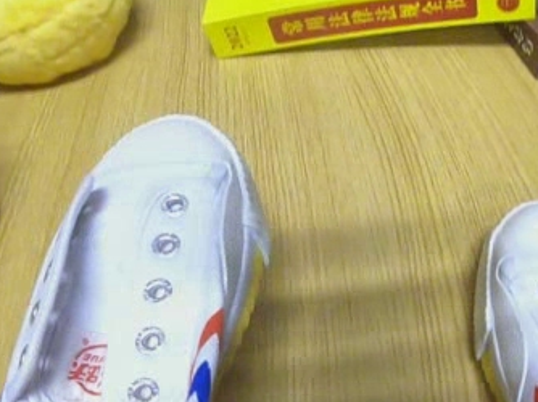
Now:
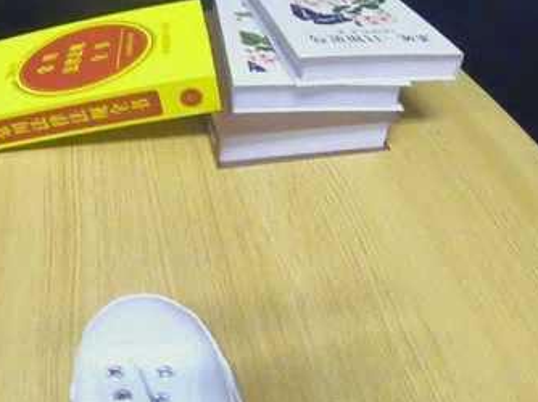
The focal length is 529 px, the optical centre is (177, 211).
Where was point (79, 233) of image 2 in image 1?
[416, 140]
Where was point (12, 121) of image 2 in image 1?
[306, 15]
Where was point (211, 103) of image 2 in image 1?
[528, 10]
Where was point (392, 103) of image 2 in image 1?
out of view
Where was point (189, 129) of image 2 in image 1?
[491, 39]
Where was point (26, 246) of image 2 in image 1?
[356, 153]
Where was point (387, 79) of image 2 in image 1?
out of view
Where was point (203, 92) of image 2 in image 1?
out of view
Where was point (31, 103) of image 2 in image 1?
out of view
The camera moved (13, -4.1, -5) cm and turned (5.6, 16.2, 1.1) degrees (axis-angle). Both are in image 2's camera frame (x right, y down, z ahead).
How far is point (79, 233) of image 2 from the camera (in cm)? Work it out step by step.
Same point in image 1: (416, 140)
Lens distortion: too large to triangulate
Depth by eye ≈ 38.9 cm
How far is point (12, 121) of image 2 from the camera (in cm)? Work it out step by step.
Same point in image 1: (306, 15)
Lens distortion: too large to triangulate
Depth by eye ≈ 43.6 cm
